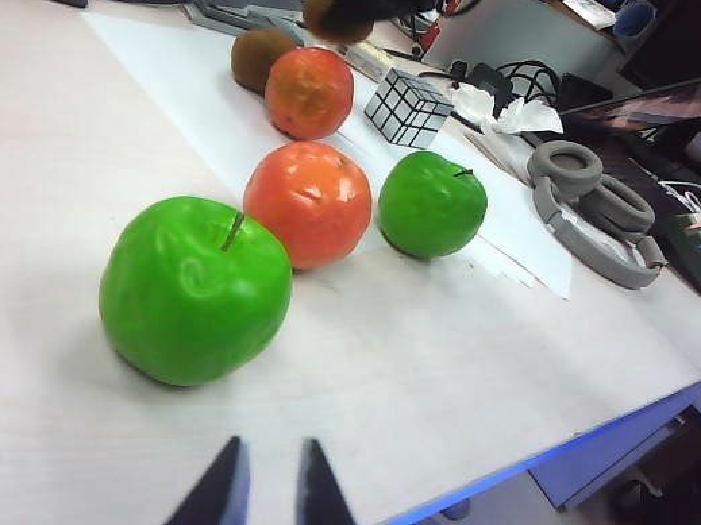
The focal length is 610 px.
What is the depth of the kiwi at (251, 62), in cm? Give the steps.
Actual size ≈ 5.9 cm
Edge pixels: (238, 82), (276, 28)
Apparent size = √((276 − 238)² + (82 − 28)²) = 66 px
Distance from the camera = focal length × actual size / apparent size = 610 × 5.9 / 66 = 54.5 cm
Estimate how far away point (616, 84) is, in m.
1.218
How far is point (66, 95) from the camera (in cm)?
40.2
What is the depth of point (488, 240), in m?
0.572
